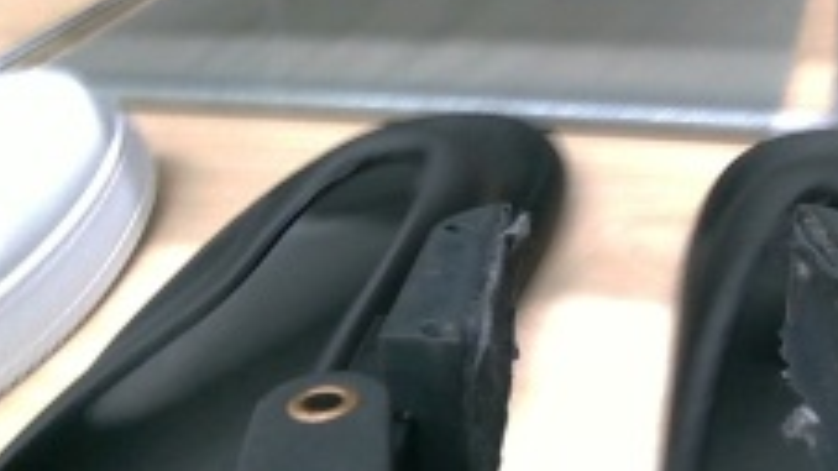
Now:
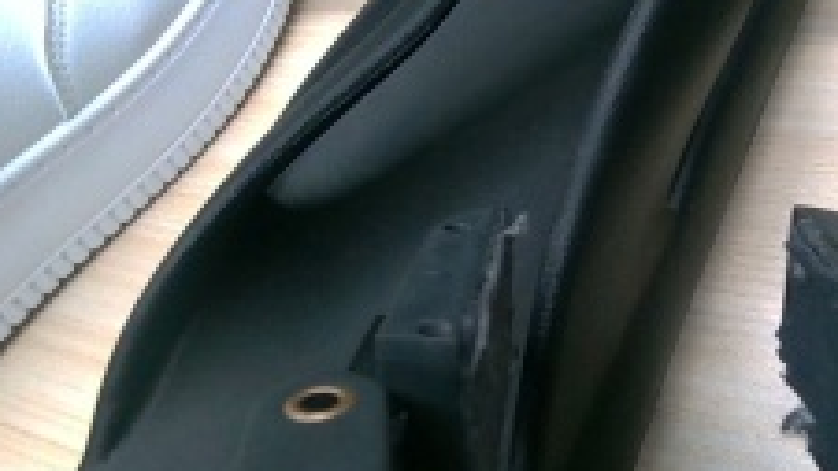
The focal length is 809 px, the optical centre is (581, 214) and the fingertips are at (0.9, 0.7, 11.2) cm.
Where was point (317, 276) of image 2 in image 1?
out of view
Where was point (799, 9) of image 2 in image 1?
[526, 278]
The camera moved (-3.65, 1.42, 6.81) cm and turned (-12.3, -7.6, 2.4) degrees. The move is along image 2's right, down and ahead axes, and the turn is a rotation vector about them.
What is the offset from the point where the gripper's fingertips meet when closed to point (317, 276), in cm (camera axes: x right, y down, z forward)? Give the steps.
Match in image 1: out of view, so can't triangulate
Estimated depth: about 17.8 cm
Right of the camera = (x - centre x) * depth / focal length = (317 - 581) * 17.8 / 809 = -5.8 cm
Down from the camera = (y - centre y) * depth / focal length = (276 - 214) * 17.8 / 809 = 1.4 cm
From the fingertips = (right, down, depth) - fingertips = (-5.8, 1.4, 17.8) - (0.9, 0.7, 11.2) = (-6.7, 0.7, 6.6) cm
Between the fingers? no
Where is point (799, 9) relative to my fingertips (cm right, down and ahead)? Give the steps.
Match in image 1: (526, 278)
Lens distortion: small
With the camera's turn undone = (526, 278) rotated by (12.3, 7.6, -2.4) degrees = (633, 103)
Disparity in x = 633 - 799 = -166 px
Pixels from centre = 633 - 581 = 52 px
Depth = (focal length * move right - pixels from centre * move ahead) / disparity = (809 * (-3.65) - 52 * 6.81) / (-166) = (-2952.85 - 354.12) / (-166) = -3306.97 / (-166) = 19.9 cm
Right of the camera = (x - centre x) * depth / focal length = (799 - 581) * 19.9 / 809 = 5.4 cm
Down from the camera = (y - centre y) * depth / focal length = (9 - 214) * 19.9 / 809 = -5.0 cm
From the fingertips = (right, down, depth) - fingertips = (5.4, -5.0, 19.9) - (0.9, 0.7, 11.2) = (4.5, -5.7, 8.7) cm
Between the fingers? no
